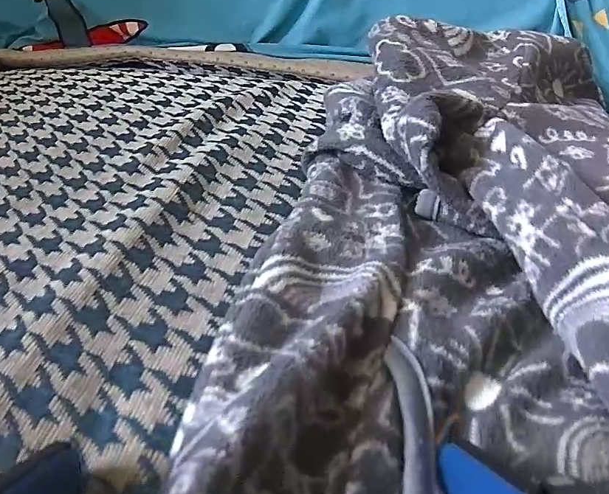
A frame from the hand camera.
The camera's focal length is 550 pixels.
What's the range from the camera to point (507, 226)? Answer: 8 inches
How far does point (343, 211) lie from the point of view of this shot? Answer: 10 inches
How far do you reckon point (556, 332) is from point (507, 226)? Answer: 2 inches
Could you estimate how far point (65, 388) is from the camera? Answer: 6 inches
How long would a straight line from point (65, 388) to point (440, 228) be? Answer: 7 inches
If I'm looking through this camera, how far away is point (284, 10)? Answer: 20 inches
